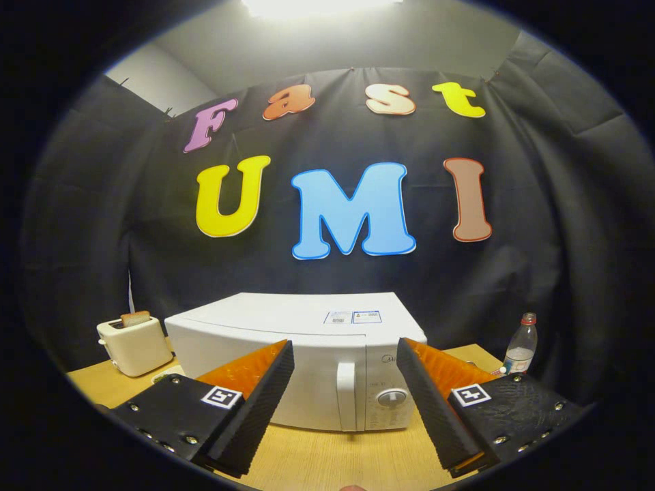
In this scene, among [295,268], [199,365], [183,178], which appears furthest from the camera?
[183,178]

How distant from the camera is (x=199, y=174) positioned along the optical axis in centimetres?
73.1

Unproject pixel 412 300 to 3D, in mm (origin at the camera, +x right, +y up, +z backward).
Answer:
(226, -169, -553)

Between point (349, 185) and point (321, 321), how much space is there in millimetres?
461

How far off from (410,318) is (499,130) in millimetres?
833

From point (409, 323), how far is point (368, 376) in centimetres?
9.7

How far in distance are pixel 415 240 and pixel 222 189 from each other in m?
0.657

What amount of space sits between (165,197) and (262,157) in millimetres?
472

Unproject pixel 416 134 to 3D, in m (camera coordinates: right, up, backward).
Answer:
(0.277, 0.418, -0.599)

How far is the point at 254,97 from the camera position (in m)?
0.761

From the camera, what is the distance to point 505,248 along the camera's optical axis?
0.497 m

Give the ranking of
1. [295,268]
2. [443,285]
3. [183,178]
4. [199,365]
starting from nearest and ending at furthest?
[199,365], [443,285], [295,268], [183,178]

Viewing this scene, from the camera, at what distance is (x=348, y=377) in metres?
0.208

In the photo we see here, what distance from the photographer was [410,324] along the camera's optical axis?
25.7 centimetres

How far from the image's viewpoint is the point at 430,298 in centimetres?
54.2

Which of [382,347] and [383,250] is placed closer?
[382,347]

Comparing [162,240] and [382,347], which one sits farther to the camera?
[162,240]

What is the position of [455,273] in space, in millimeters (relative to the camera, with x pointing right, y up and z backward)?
(347, -87, -535)

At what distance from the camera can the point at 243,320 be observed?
0.304 metres

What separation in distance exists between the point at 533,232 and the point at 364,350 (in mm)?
661

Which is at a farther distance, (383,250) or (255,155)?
(255,155)

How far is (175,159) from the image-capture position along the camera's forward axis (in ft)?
2.520

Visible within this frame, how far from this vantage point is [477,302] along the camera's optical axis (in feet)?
1.656
